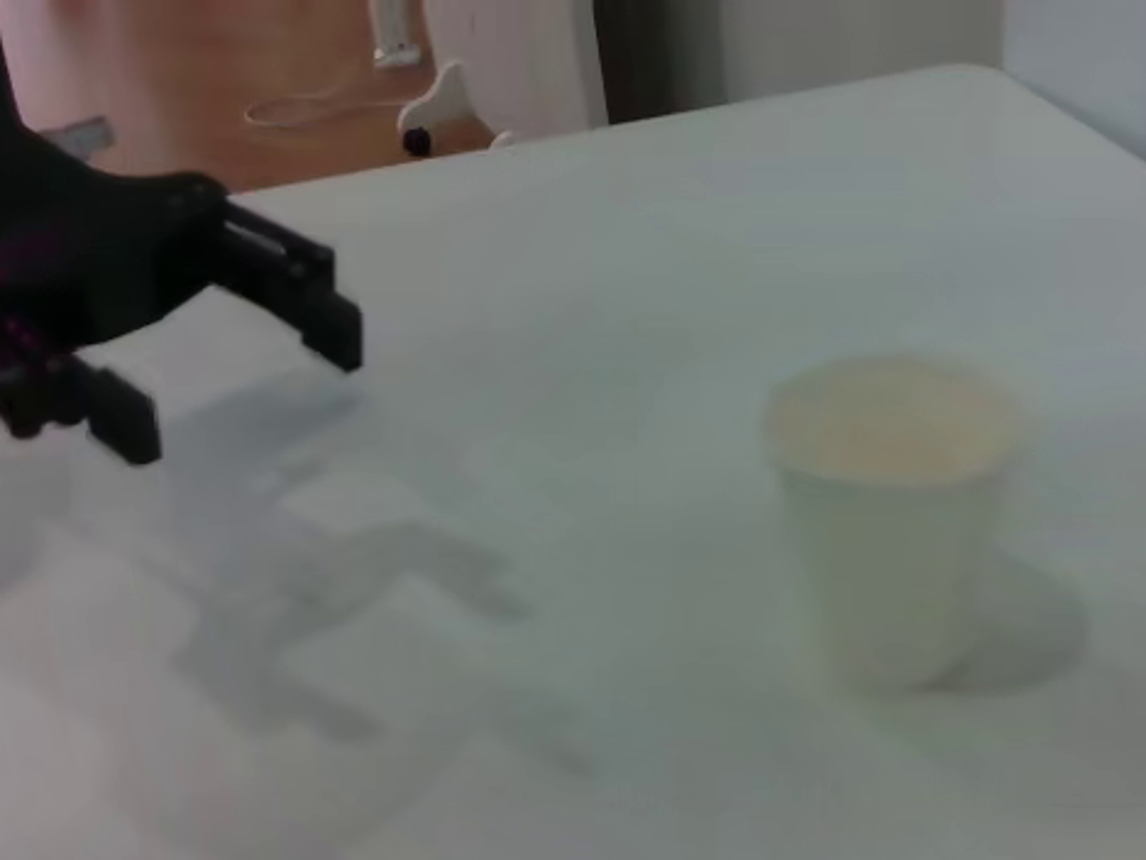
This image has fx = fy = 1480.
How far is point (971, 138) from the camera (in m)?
0.771
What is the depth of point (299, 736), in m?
0.432
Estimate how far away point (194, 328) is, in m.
0.633
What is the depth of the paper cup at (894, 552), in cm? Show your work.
Real size ≈ 9.6 cm
Edges: (894, 360), (894, 687)
Size in pixels = 687 - 360 = 327 px
Distance = focal length × real size / size in pixels = 1480 × 9.6 / 327 = 43.4 cm
